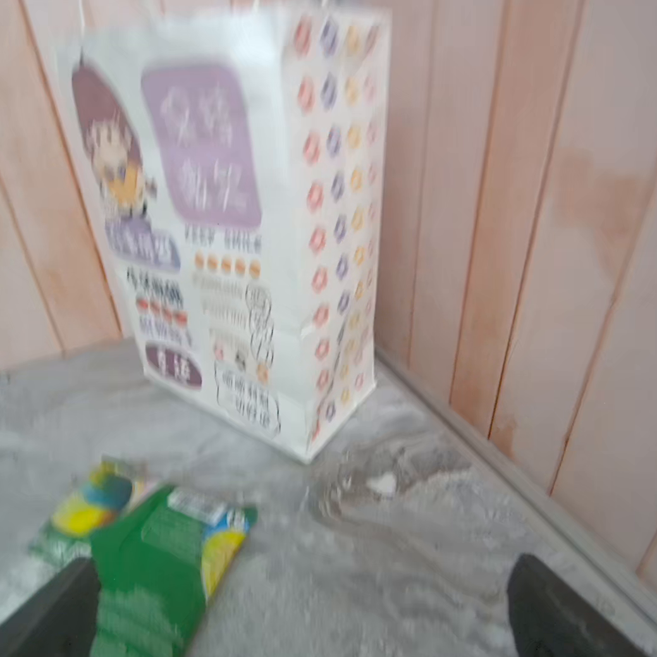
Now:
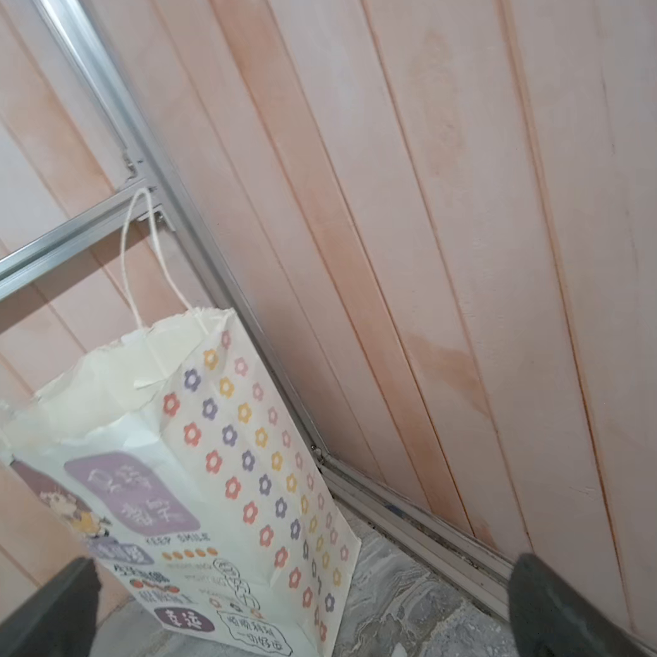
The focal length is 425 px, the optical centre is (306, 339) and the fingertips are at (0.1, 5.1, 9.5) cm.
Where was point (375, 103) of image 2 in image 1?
out of view
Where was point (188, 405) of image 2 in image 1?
[315, 62]
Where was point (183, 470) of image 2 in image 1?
[283, 126]
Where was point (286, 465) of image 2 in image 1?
[362, 233]
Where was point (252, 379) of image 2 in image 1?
[372, 113]
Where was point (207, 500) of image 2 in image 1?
[288, 185]
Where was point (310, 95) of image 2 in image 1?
out of view
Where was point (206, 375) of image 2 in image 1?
[341, 54]
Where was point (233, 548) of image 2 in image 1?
[284, 269]
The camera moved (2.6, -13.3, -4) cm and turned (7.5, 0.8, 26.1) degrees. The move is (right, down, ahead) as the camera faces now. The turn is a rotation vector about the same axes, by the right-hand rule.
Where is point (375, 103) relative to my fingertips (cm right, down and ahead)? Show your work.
Match in image 1: out of view, so can't triangulate
Depth ≈ 22.5 cm
Right of the camera ≈ 3.7 cm
Down from the camera ≈ -11.7 cm
Offset = (right, down, depth) - fingertips = (3.7, -11.7, 22.5) - (0.1, 5.1, 9.5) = (3.6, -16.8, 13.0) cm
Between the fingers? no
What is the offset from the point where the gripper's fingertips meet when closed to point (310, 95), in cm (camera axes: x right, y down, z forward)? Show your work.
Match in image 1: out of view, so can't triangulate
Depth ≈ 25.6 cm
Right of the camera ≈ 0.2 cm
Down from the camera ≈ -13.7 cm
Offset = (right, down, depth) - fingertips = (0.2, -13.7, 25.6) - (0.1, 5.1, 9.5) = (0.1, -18.8, 16.1) cm
Between the fingers? no
